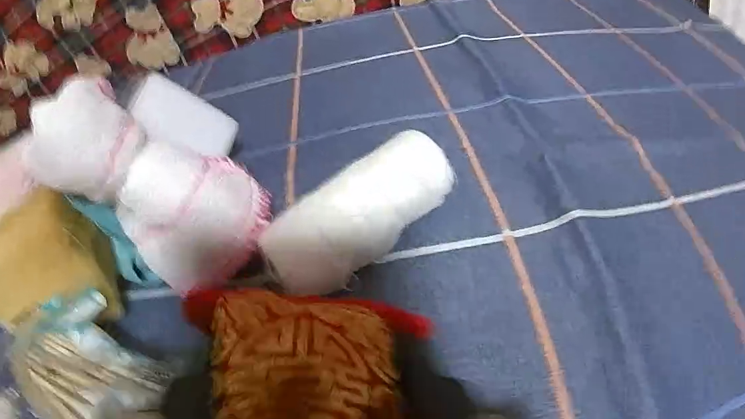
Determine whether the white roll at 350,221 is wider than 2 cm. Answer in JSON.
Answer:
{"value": true}
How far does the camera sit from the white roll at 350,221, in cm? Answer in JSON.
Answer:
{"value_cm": 13.6}
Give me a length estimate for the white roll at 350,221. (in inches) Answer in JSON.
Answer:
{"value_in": 3.0}
